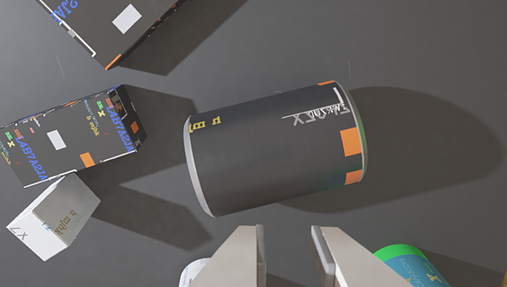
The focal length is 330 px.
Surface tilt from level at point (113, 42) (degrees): 0
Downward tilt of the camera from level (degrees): 69
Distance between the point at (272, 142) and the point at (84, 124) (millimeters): 127
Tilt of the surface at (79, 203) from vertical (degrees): 0
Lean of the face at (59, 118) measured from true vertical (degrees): 90
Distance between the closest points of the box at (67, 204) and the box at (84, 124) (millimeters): 8
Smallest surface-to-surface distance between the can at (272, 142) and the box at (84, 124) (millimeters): 38
